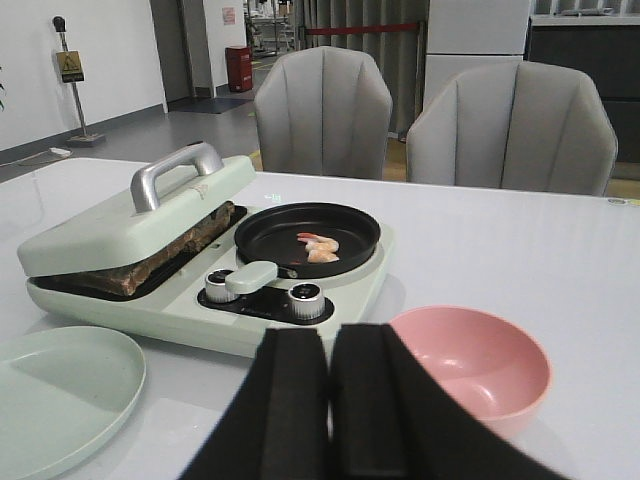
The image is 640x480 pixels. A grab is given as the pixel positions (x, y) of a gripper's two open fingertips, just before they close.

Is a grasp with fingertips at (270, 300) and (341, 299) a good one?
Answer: No

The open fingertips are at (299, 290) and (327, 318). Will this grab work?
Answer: Yes

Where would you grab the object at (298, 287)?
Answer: [[280, 322], [330, 292]]

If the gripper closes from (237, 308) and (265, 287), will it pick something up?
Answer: No

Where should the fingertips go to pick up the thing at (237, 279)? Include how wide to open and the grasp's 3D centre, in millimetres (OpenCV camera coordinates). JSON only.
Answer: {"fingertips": [[219, 321], [279, 276]], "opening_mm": 85, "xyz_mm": [-60, 63, 445]}

